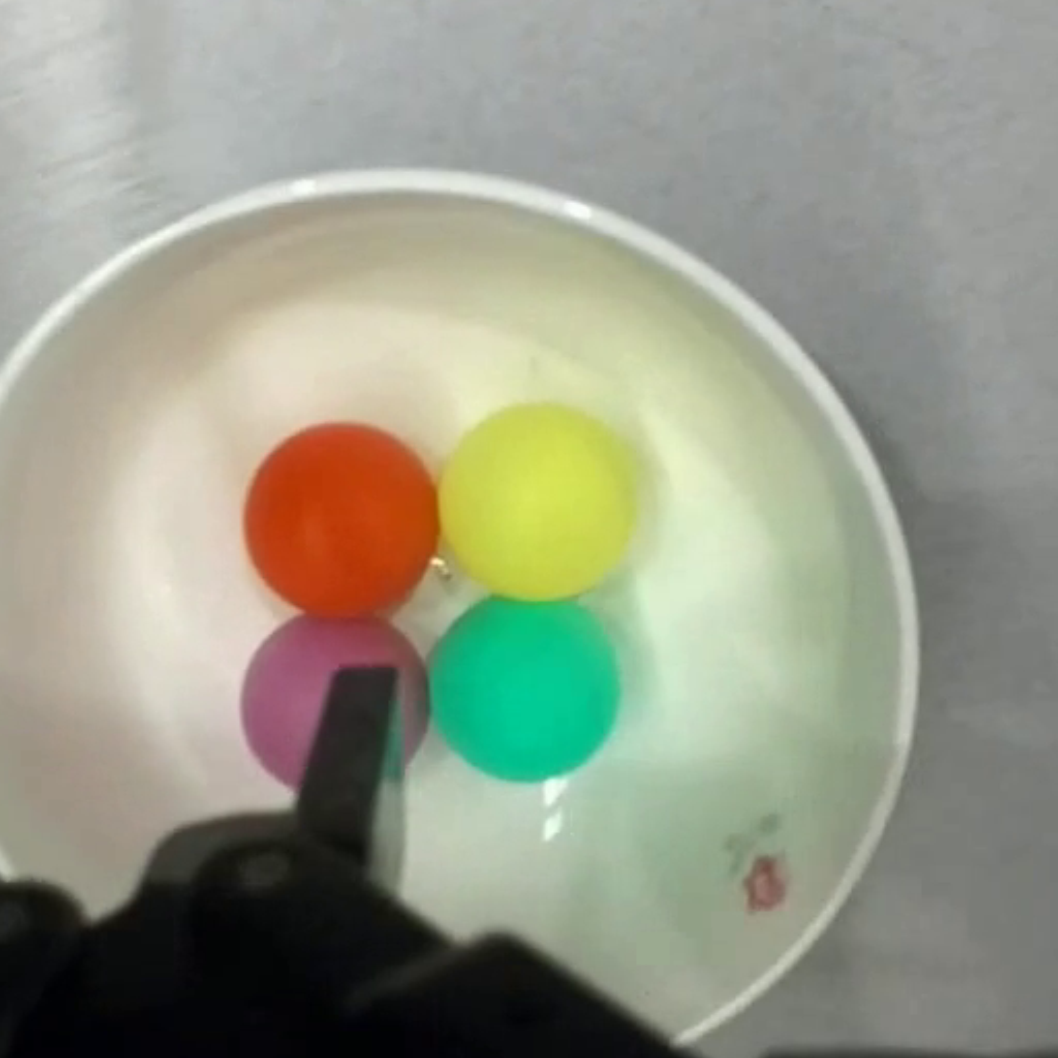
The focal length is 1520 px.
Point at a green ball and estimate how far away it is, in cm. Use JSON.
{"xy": [527, 691], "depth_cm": 30.0}
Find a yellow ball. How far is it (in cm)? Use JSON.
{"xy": [536, 480], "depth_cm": 29.2}
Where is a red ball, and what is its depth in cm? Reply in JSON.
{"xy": [344, 501], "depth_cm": 29.9}
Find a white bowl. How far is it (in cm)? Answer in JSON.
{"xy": [397, 298], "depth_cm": 30.4}
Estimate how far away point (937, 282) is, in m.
0.316
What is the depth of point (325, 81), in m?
0.312
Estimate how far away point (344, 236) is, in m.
0.277
